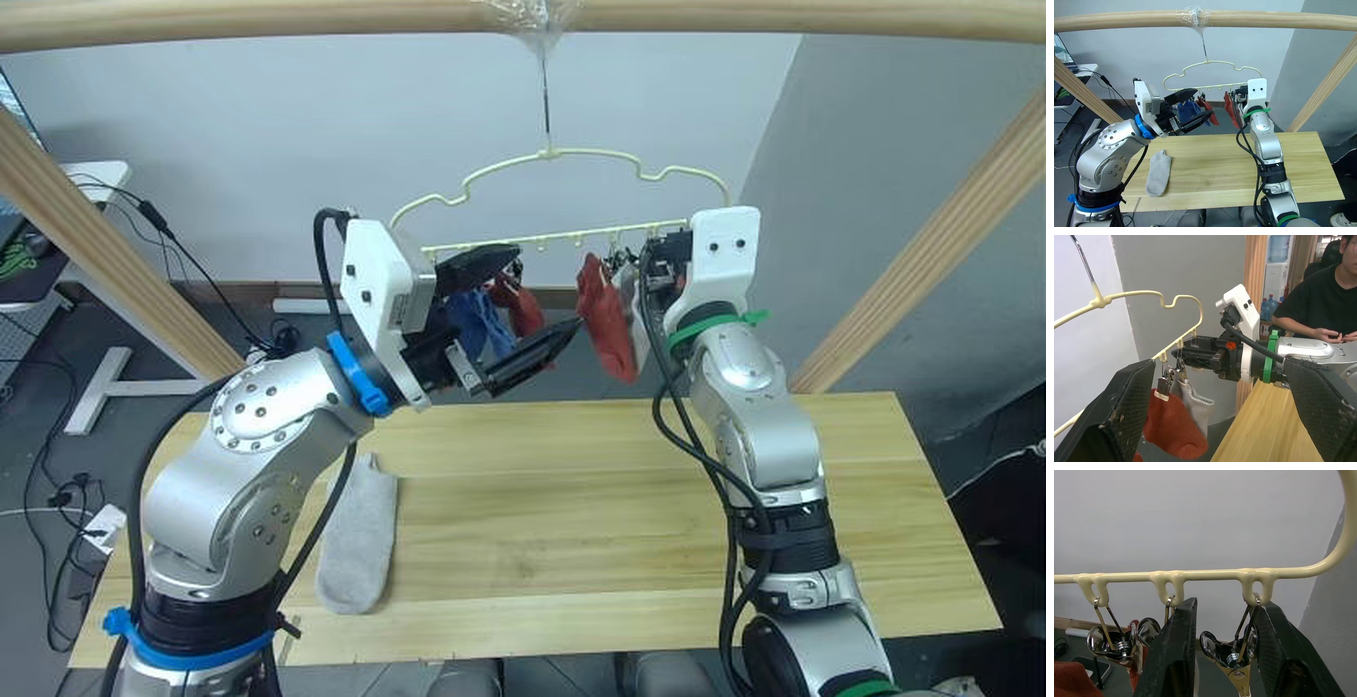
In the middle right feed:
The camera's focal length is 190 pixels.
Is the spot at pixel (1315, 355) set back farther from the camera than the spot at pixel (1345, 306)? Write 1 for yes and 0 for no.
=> 0
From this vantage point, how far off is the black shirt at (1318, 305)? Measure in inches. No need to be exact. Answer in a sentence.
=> The z-distance from the camera to the black shirt at (1318, 305) is 36 in.
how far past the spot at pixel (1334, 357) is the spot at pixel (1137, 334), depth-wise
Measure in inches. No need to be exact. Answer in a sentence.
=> The additional distance from the camera to the spot at pixel (1137, 334), beyond the spot at pixel (1334, 357), is 29 in.
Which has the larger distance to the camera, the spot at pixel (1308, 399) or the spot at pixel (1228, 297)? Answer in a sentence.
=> Of the two, the spot at pixel (1308, 399) and the spot at pixel (1228, 297), the farther is the spot at pixel (1228, 297).
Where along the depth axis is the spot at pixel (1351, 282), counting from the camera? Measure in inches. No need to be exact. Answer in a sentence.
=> The spot at pixel (1351, 282) appears at a camera distance of 33 in.
